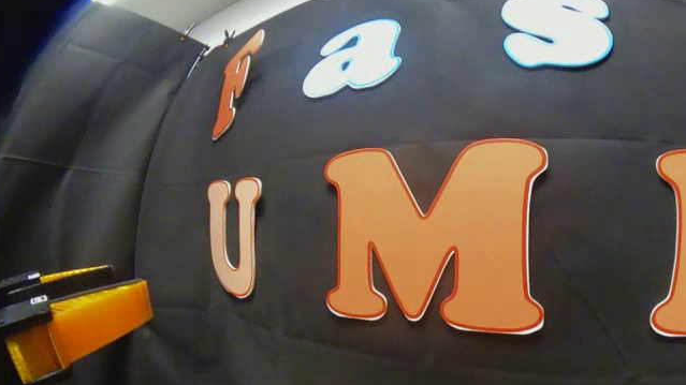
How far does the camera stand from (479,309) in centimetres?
42.3

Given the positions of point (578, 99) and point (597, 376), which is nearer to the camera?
point (597, 376)

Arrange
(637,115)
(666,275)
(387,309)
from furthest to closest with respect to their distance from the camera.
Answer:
1. (387,309)
2. (637,115)
3. (666,275)

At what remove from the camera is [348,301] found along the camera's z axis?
0.56 m

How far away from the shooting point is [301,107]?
2.338ft

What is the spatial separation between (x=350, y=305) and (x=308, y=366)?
0.20m

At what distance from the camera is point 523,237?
40.5cm

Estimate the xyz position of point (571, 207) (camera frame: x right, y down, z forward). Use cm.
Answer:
(29.5, 1.1, 37.5)

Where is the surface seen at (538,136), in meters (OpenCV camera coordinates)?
(0.263, -0.102, 0.421)

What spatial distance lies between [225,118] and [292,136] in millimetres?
302

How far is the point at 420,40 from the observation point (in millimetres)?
580

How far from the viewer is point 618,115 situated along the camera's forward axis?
0.36 meters

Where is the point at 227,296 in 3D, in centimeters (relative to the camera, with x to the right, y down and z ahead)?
(-30.3, 26.2, 78.3)

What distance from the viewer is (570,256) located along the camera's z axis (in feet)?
1.19

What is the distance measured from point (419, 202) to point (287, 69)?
0.52 m

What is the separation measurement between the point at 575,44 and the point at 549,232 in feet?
1.18

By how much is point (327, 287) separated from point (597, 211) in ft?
1.52

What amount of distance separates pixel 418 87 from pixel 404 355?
0.51 m

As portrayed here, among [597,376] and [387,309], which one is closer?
[597,376]

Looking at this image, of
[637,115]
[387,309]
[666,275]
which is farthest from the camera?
[387,309]

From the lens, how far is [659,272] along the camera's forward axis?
0.927 ft

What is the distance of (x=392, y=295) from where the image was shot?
0.51 metres

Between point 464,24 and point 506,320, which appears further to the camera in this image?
point 464,24
